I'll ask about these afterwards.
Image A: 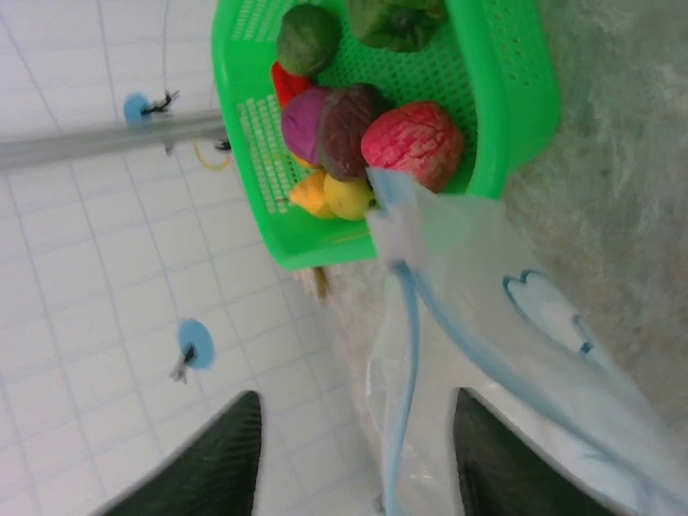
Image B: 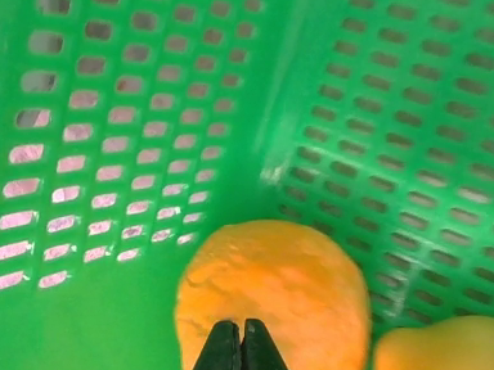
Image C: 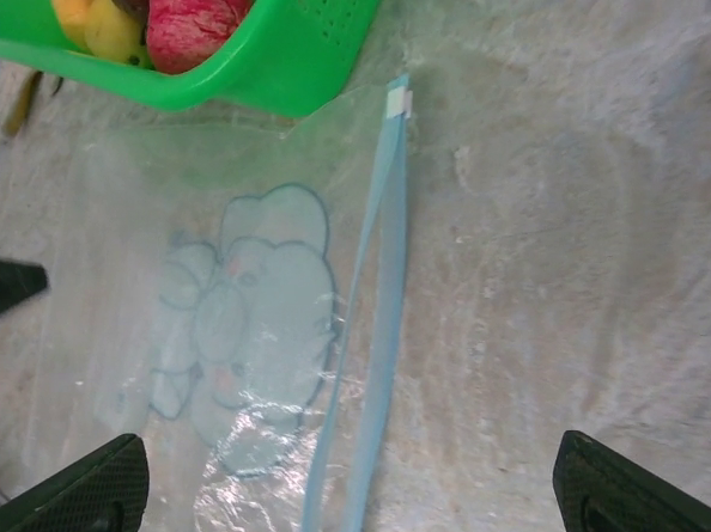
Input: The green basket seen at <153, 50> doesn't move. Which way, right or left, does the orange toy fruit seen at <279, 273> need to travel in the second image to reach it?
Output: Left.
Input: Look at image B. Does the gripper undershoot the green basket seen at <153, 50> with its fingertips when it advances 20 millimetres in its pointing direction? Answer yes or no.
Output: Yes.
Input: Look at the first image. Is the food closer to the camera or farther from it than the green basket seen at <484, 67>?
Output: Farther.
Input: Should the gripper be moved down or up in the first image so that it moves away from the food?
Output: Down.
